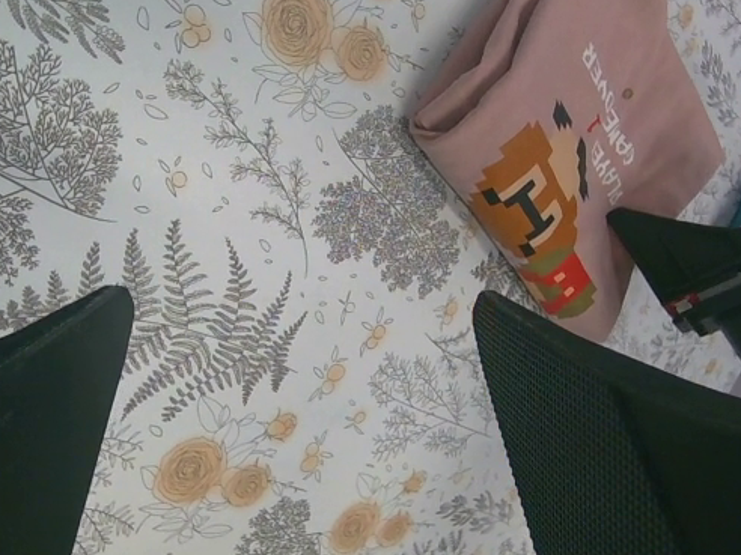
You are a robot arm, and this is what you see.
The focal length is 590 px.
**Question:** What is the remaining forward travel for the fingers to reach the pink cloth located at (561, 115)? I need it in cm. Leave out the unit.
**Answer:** 18.7

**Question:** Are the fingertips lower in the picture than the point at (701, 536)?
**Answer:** no

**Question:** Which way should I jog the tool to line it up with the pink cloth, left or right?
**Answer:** right

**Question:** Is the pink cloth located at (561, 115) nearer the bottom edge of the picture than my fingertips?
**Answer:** no

